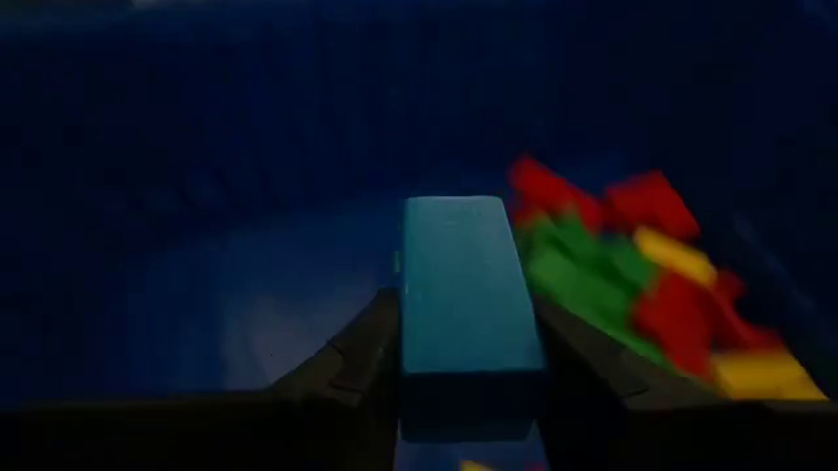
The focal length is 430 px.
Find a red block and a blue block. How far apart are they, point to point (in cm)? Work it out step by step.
Red block: at (644, 203), depth ≈ 39.3 cm
Blue block: at (473, 355), depth ≈ 8.6 cm
Difference across the image ≈ 20.3 cm
Depth difference = 39.3 - 8.6 = 30.7 cm
Straight-line distance = √(difference across the image² + depth difference²) = √(20.3² + 30.7²) = 36.8 cm
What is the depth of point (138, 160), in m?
0.310
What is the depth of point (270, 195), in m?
0.372
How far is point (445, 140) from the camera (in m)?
0.369
